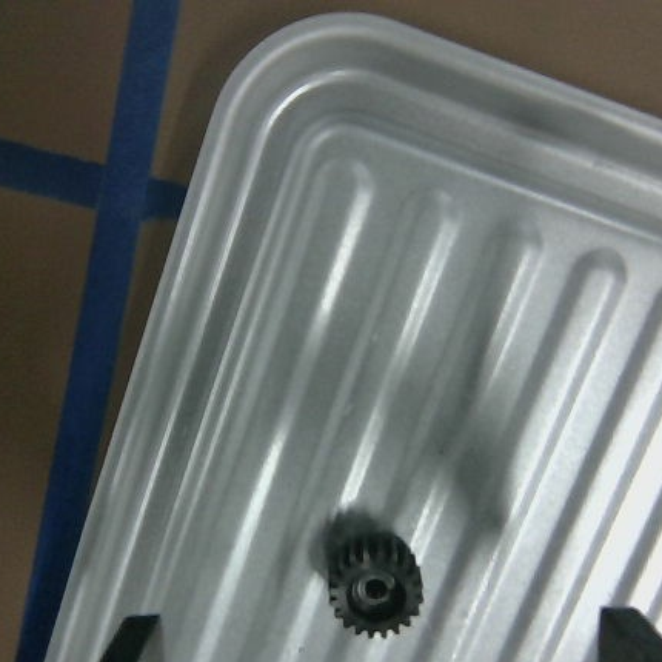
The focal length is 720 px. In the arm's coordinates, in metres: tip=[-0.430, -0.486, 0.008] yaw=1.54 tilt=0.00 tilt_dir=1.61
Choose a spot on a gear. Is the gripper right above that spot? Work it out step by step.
Gear: pixel (373, 570)
Where the gripper would land: (374, 619)
Error right in the image ≈ 0.000 m
Error up in the image ≈ 0.012 m
Image right, in the arm's axes = (cos(yaw), sin(yaw)) = (cos(1.54), sin(1.54)) = (0.031, 1.000)
Image up, in the arm's axes = (-sin(yaw), cos(yaw)) = (-1.000, 0.031)
Move = error right × image right + error up × image up = 0.000 × (0.031, 1.000) + 0.012 × (-1.000, 0.031) = (-0.012, 0.000) m
New position = tip + move = (-0.430, -0.486) + (-0.012, 0.000) = (-0.442, -0.486) m
Length of the move = √((-0.012)² + 0.000²) = 0.012 m
Lined up (within 0.02 m)? 0.012 < 0.02, so yes
